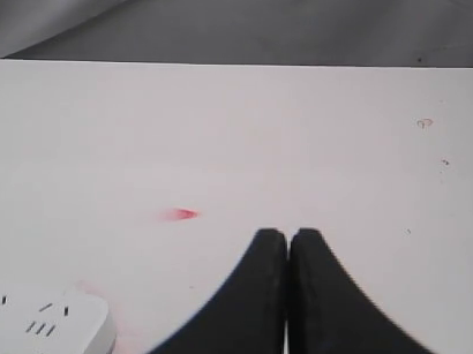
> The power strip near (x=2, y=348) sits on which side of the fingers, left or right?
Left
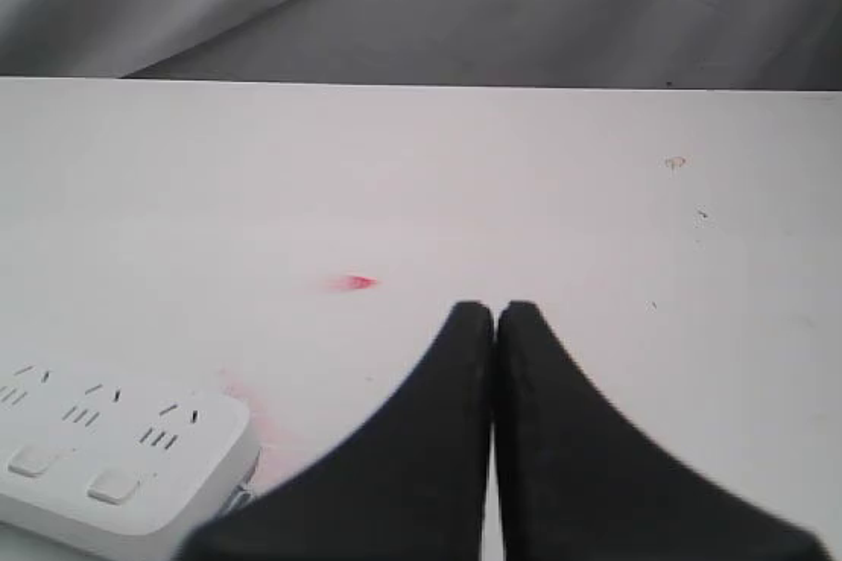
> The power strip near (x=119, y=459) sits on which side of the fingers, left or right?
Left
